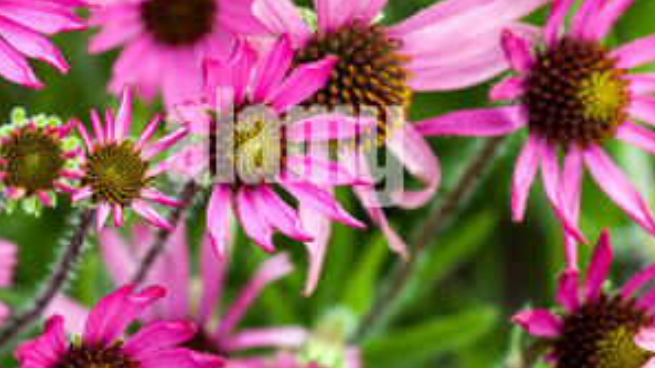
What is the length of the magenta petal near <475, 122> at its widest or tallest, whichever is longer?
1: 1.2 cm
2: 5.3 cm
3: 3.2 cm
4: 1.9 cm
3

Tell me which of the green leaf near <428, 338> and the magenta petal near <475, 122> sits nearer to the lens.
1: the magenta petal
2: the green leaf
1

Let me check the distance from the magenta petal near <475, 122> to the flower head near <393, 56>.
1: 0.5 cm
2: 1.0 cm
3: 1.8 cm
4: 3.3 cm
4

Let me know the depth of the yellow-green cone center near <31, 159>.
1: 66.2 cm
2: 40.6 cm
2

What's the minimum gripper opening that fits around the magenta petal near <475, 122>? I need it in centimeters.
0.7 cm

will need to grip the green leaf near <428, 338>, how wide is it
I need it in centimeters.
1.2 cm

